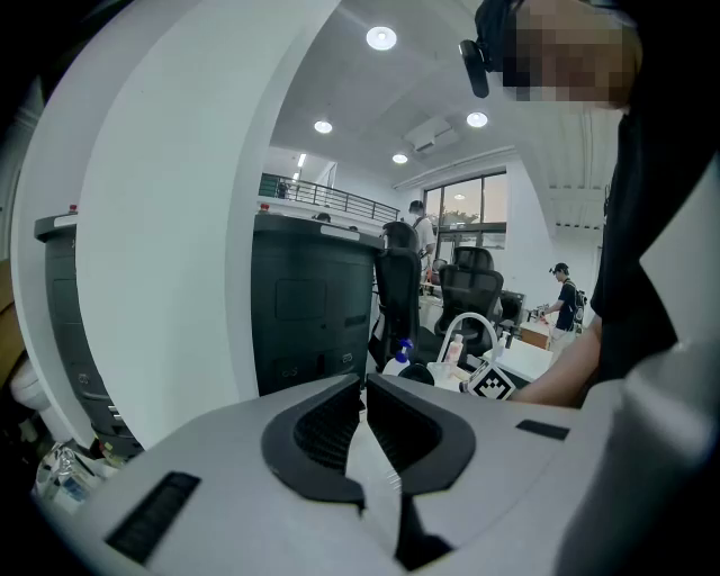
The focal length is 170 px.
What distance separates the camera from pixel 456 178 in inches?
196.01

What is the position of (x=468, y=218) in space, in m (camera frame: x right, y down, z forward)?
(3.673, -2.298, 4.961)

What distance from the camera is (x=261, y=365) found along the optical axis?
17.87 inches

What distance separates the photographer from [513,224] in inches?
135.15

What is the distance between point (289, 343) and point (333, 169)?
6.801 metres

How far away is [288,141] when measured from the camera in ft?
14.176

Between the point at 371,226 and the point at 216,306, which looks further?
the point at 371,226

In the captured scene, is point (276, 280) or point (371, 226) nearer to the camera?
point (276, 280)

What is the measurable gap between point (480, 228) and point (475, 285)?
4.980 meters

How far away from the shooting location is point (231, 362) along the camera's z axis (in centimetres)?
15.7

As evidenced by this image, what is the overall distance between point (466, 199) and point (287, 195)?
628.7 centimetres

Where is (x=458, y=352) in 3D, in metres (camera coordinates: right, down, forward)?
(0.418, 0.282, 0.636)

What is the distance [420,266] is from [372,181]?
271.23 inches

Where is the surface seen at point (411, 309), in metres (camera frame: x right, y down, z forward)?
(0.253, 0.116, 0.816)

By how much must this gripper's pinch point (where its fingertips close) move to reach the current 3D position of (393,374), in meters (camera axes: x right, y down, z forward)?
(0.090, 0.207, 0.357)

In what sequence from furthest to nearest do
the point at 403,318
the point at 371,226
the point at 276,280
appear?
the point at 371,226
the point at 403,318
the point at 276,280

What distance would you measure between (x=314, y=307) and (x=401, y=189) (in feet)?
25.406

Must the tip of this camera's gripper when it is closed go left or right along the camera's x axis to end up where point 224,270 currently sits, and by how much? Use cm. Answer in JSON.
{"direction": "left", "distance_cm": 14.3}

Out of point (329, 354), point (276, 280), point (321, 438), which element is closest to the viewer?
point (321, 438)

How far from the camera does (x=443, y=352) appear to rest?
584mm

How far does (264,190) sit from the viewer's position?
194.60 inches

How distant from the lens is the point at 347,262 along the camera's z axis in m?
0.582

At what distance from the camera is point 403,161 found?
17.402 ft

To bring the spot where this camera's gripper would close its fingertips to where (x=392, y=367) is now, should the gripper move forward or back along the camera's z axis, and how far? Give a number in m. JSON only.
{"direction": "forward", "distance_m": 0.367}

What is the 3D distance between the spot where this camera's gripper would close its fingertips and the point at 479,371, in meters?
0.289

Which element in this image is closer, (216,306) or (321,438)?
(321,438)

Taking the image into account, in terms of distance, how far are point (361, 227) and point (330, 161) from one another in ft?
9.226
